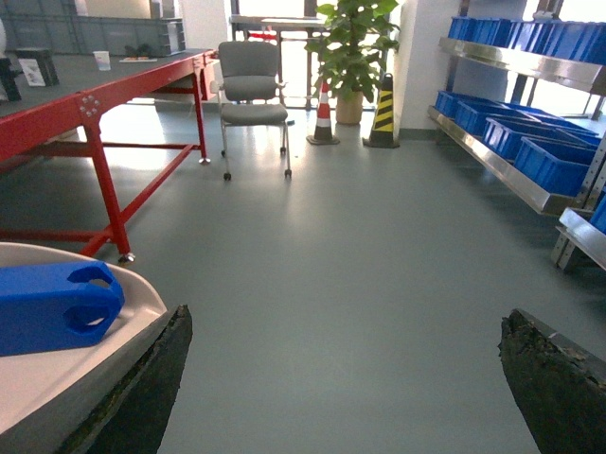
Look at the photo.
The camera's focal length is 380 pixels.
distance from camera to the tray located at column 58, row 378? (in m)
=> 0.240
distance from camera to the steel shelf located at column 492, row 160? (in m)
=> 2.340
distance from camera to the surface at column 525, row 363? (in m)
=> 0.087
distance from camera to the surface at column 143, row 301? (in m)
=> 0.290
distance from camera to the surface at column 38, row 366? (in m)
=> 0.248
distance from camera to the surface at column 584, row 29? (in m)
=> 1.660
